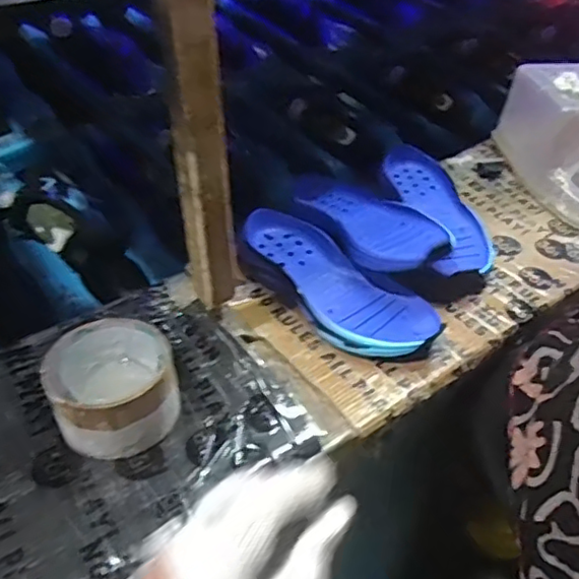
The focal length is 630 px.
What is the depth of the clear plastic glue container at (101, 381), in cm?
44.8
